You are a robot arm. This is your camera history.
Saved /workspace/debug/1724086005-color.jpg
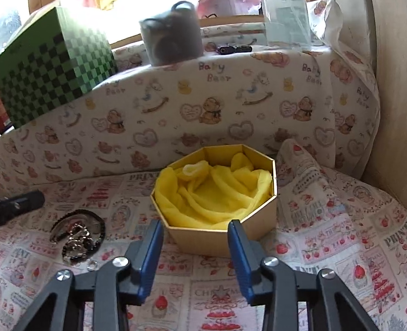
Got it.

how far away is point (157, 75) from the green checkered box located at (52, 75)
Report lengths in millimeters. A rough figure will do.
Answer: 141
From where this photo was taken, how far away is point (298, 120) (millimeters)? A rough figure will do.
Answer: 252
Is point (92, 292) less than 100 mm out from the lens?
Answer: yep
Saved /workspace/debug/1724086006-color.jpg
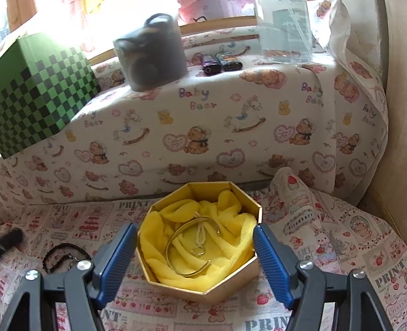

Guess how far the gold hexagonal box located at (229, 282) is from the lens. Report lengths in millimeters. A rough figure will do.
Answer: 128
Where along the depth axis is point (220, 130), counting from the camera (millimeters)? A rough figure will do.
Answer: 220
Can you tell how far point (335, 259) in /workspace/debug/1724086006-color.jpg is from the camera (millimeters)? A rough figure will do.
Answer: 137
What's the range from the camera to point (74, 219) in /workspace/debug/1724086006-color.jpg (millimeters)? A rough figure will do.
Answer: 268
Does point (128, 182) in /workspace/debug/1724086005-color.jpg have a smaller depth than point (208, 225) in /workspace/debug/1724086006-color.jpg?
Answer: nope
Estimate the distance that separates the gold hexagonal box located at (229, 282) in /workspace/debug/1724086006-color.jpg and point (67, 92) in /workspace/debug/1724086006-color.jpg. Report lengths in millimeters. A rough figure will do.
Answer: 277
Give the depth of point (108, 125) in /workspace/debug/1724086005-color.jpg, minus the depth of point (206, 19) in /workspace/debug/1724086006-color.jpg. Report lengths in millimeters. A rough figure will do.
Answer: -41
